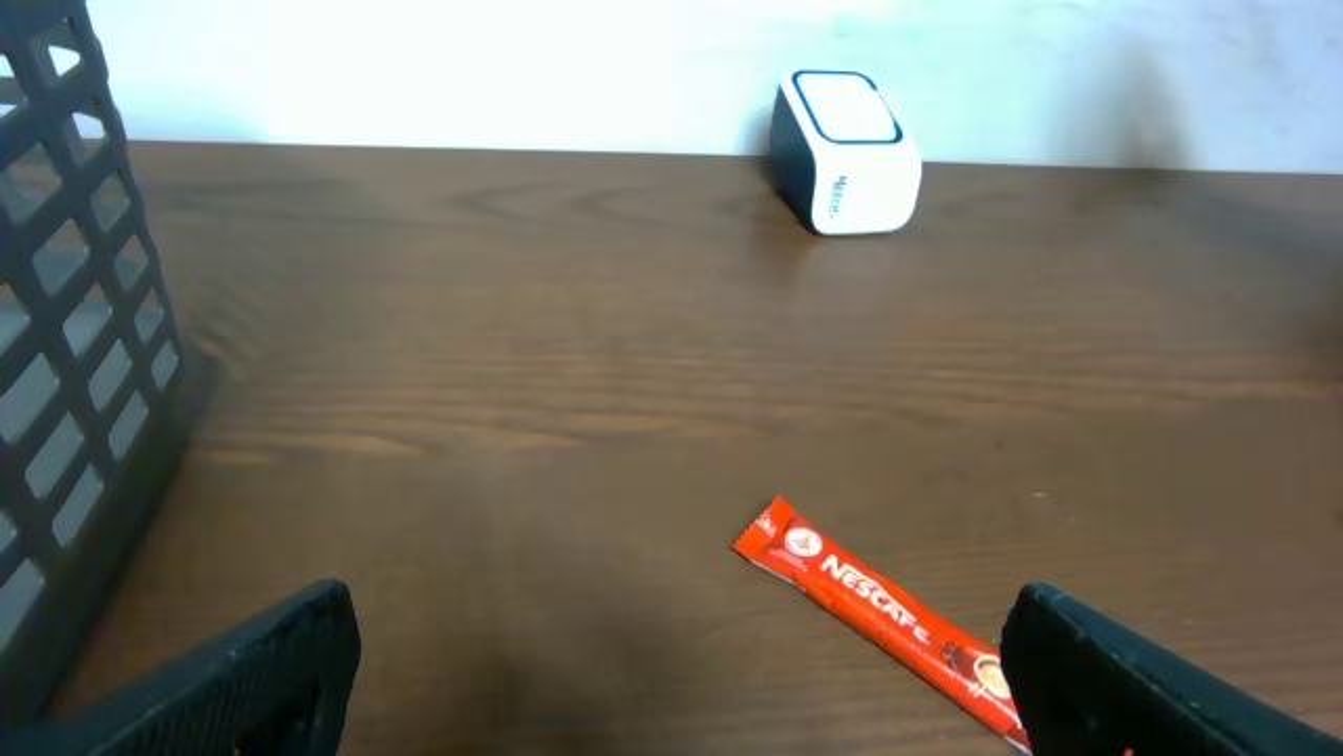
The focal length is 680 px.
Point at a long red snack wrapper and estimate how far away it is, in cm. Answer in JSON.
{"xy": [781, 542], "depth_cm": 28.4}
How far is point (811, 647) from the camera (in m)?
0.258
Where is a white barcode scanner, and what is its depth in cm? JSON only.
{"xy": [846, 160], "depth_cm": 48.1}
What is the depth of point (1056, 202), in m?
0.614
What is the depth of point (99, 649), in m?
0.229
